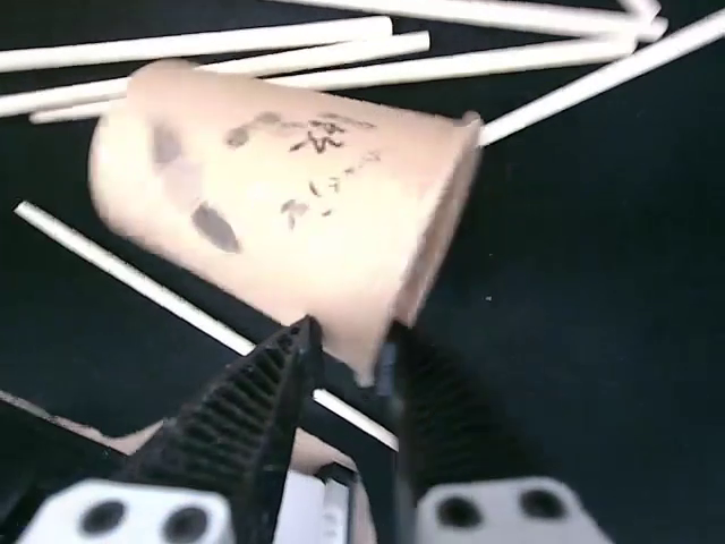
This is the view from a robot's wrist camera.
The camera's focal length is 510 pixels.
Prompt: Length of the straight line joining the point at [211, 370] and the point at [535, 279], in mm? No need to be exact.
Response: The point at [535, 279] lies at a distance from the point at [211, 370] of about 135 millimetres.

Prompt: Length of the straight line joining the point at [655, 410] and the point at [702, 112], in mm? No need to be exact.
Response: The point at [702, 112] lies at a distance from the point at [655, 410] of about 121 millimetres.

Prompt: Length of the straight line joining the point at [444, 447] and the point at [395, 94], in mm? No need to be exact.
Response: The point at [395, 94] lies at a distance from the point at [444, 447] of about 116 millimetres.

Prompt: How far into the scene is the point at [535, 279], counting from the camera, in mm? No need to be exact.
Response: Measured from the camera, the point at [535, 279] is 193 millimetres away.

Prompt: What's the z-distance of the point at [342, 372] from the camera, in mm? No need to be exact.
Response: The camera is separated from the point at [342, 372] by 216 millimetres.

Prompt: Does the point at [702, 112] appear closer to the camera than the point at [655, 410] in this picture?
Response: Yes

